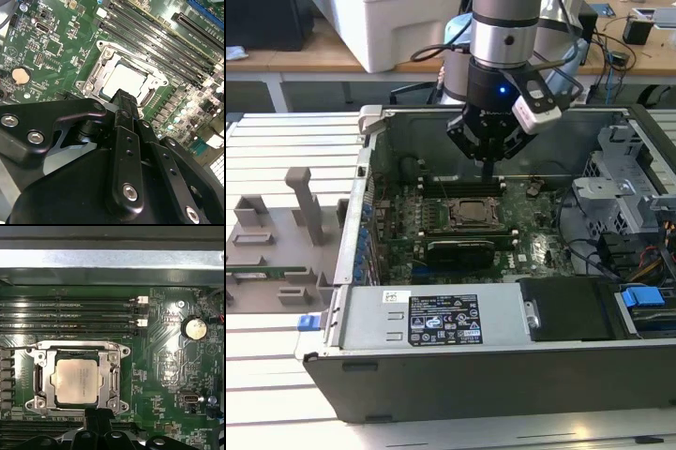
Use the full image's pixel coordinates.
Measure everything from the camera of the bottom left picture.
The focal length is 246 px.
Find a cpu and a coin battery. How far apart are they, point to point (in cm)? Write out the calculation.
Cpu: pixel (78, 381), depth ≈ 23.6 cm
Coin battery: pixel (194, 328), depth ≈ 23.4 cm
Offset across the image ≈ 12.2 cm
Depth offset = 23.6 − 23.4 = 0.2 cm
Total distance = √(offset across the image² + depth offset²) = √(12.2² + 0.2²) = 12.2 cm
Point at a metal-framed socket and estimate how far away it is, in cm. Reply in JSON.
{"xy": [46, 381], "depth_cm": 23.8}
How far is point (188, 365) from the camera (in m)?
0.242
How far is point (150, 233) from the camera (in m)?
0.087
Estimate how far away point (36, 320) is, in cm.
24.0
